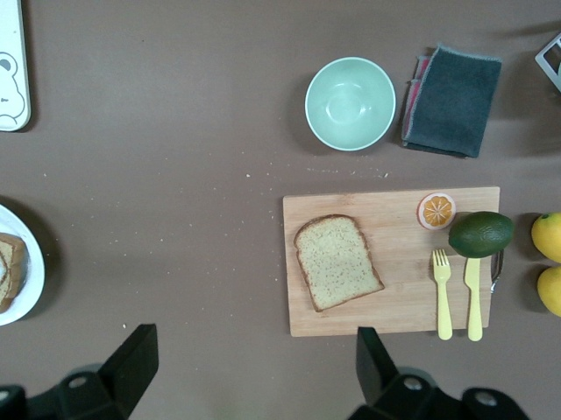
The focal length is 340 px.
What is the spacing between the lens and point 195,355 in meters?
0.589

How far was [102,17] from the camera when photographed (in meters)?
0.481

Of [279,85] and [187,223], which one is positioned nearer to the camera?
[279,85]

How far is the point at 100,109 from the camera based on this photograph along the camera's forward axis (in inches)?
19.95

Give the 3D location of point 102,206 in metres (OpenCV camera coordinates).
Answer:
(-0.288, -0.007, 0.538)

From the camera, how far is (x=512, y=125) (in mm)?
499

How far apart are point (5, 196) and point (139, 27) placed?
34.3 cm

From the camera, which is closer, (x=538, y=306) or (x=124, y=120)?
(x=124, y=120)

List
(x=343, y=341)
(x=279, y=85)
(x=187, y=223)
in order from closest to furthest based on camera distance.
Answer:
1. (x=279, y=85)
2. (x=187, y=223)
3. (x=343, y=341)

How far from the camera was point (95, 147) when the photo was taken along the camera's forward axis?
1.700 ft

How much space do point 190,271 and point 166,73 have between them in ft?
1.016

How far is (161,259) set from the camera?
0.554 metres

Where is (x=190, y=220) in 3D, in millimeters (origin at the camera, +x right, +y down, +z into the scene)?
(-146, 15, 539)

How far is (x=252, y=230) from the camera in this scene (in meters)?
0.540

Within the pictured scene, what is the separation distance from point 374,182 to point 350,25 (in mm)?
228

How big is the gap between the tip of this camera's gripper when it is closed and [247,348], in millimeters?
459

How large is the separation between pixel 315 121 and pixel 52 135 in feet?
1.317

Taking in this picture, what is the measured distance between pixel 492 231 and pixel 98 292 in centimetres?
61.5

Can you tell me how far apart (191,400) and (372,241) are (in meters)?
0.432

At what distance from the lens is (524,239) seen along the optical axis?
21.00 inches

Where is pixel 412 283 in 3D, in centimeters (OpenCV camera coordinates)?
(20.7, 11.5, 53.9)

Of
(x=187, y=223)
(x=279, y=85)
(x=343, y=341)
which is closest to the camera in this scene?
(x=279, y=85)

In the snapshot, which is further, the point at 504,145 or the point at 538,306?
the point at 538,306

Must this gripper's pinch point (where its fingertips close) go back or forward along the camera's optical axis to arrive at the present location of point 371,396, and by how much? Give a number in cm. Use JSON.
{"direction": "back", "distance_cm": 4.2}

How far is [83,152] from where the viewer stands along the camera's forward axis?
0.520m

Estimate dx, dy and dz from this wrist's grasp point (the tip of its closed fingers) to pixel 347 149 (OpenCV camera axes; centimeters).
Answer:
(10.0, -14.5, 30.3)

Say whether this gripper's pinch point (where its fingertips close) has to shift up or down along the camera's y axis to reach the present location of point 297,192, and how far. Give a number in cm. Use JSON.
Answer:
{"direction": "up", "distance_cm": 8.8}
